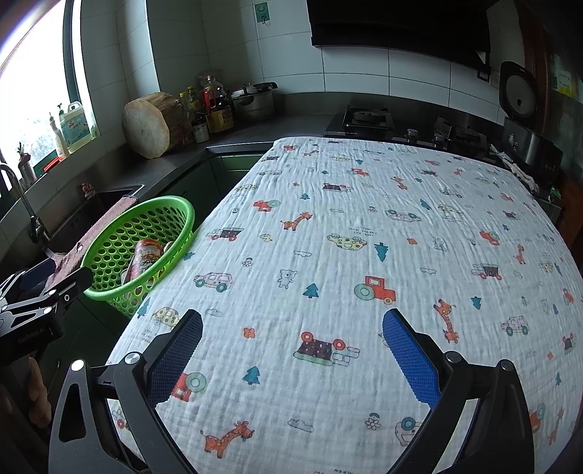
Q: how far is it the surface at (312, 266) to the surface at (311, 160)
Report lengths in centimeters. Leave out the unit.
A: 31.8
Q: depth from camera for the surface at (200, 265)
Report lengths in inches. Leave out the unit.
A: 11.1
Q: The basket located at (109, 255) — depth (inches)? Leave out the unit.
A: 15.0
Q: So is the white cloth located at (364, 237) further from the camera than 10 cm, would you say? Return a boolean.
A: true
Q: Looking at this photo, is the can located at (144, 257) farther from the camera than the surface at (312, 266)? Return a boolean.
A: true
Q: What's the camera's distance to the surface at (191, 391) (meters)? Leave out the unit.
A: 0.163
